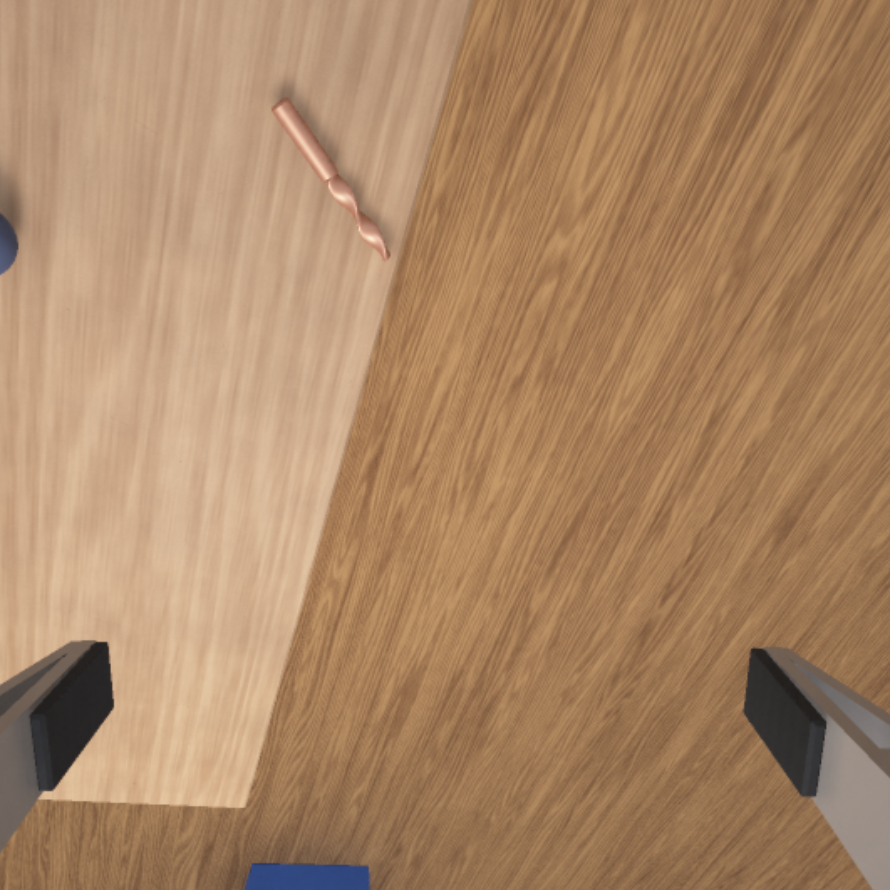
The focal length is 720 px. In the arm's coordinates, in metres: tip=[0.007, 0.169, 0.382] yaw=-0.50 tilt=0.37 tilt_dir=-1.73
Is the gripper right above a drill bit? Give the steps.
Drill bit: pixel (327, 171)
Going straight down, the gripper lands at: (358, 183)
Gap right in the picture ≈ -0.015 m
Gap up in the picture ≈ 0.008 m
Picture right, in the arm's axes = (cos(yaw), sin(yaw)) = (cos(-0.50), sin(-0.50)) = (0.878, -0.479)
Picture up, in the arm's axes = (-sin(yaw), cos(yaw)) = (0.479, 0.878)
Move = gap right × picture right + gap up × picture up = -0.015 × (0.878, -0.479) + 0.008 × (0.479, 0.878) = (-0.009, 0.014) m
Goal = tip + move = (0.007, 0.169) + (-0.009, 0.014) = (-0.002, 0.183) m
Length of the move = √((-0.009)² + 0.014²) = 0.017 m
Lined up (within 0.02 m)? 0.017 < 0.02, so yes
